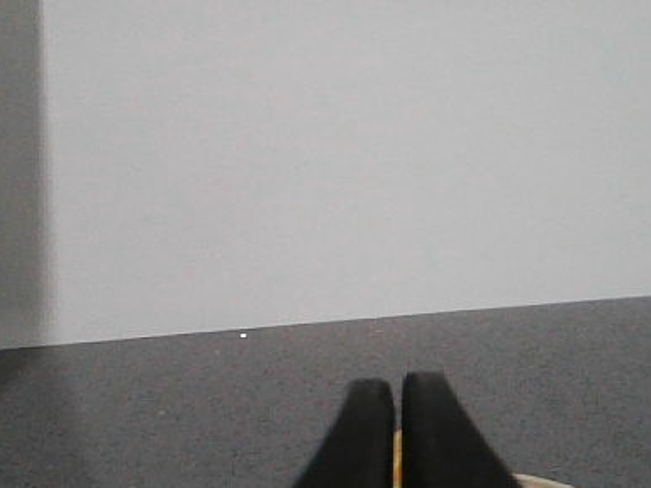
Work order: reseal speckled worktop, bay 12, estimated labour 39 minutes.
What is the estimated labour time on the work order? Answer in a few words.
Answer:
39 minutes
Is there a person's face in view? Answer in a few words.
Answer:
No, there isn't
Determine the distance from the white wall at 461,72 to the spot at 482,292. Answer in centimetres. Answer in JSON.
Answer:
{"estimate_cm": 18.3}
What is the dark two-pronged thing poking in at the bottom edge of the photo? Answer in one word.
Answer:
Gripper
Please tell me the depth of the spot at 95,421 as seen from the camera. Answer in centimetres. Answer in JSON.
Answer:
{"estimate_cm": 55.4}
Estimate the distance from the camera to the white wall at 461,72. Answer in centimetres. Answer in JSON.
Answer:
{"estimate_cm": 65.5}
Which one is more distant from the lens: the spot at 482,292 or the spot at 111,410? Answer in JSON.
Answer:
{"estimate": "spot at 482,292"}
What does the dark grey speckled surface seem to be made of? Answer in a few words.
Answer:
Stone or a stone-like laminate
